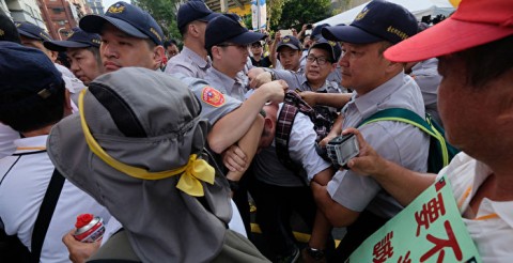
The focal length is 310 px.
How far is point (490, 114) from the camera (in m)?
0.455
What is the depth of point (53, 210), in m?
0.641
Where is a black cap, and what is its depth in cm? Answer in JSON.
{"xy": [229, 31], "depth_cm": 113.8}
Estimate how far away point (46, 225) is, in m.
0.641
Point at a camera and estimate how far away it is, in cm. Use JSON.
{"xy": [342, 149], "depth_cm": 70.0}
